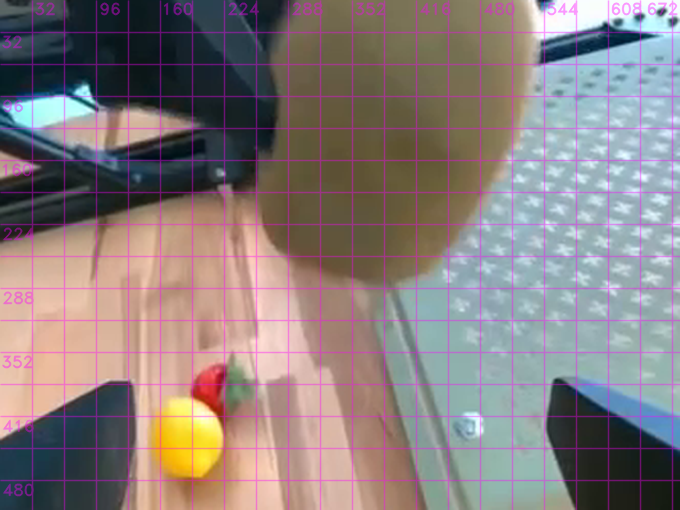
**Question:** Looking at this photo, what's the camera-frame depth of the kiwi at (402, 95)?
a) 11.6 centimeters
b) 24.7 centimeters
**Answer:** a

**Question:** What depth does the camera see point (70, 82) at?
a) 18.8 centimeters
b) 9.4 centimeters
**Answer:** a

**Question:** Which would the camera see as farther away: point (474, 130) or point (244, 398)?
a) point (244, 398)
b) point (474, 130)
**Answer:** a

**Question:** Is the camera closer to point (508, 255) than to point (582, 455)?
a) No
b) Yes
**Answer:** a

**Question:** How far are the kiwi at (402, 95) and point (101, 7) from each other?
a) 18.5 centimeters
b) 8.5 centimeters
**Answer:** b

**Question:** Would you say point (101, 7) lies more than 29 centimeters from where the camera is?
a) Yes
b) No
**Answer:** b

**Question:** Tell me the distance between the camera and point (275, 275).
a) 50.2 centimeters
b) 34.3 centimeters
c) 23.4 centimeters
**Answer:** a

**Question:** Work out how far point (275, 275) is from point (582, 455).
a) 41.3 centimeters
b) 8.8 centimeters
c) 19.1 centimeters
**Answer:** a

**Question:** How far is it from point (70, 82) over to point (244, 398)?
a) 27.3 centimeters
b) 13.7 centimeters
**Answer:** a

